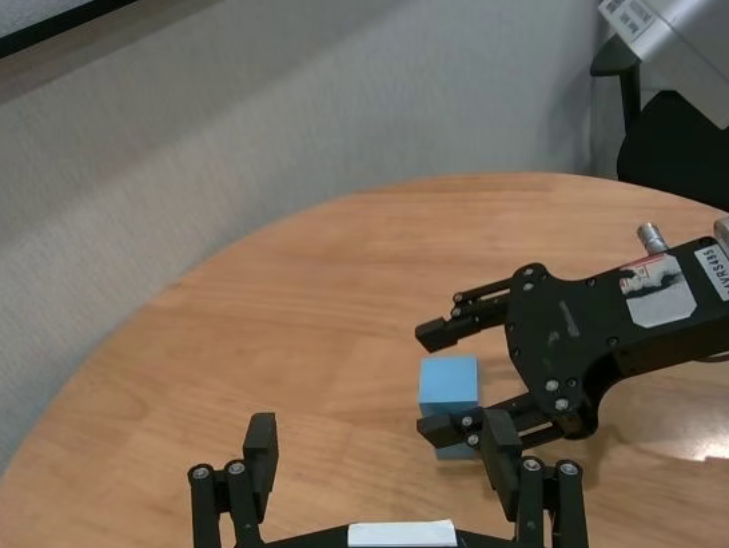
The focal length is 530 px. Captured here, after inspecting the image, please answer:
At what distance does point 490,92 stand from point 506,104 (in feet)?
0.241

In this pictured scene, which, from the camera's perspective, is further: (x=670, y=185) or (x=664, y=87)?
(x=664, y=87)

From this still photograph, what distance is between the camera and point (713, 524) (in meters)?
0.243

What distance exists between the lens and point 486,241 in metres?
0.449

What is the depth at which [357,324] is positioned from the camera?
1.349ft

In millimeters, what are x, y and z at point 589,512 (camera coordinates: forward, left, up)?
(260, -112, -119)

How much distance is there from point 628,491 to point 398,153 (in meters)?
0.589

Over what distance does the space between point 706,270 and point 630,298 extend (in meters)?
0.031

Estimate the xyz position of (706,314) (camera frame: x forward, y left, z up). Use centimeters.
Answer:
(20.9, -13.5, -1.6)

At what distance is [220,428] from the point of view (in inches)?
14.29

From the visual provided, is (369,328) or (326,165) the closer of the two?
(369,328)

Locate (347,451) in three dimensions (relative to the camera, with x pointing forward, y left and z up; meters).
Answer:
(0.323, 0.010, -0.110)

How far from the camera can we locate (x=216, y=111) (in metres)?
0.526

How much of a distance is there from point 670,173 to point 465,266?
765 mm

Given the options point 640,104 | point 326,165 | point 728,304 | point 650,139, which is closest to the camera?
point 728,304

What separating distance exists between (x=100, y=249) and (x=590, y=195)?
0.437m

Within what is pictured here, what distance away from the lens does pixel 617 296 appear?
9.29 inches

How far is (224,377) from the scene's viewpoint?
0.401 metres

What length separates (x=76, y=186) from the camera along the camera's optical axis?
1.440 feet

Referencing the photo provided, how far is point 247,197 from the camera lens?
0.580 metres

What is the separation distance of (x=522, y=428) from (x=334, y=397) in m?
0.158

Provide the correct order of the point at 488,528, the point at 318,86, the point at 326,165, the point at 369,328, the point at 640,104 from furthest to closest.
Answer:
1. the point at 640,104
2. the point at 326,165
3. the point at 318,86
4. the point at 369,328
5. the point at 488,528

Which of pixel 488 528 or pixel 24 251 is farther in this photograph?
pixel 24 251
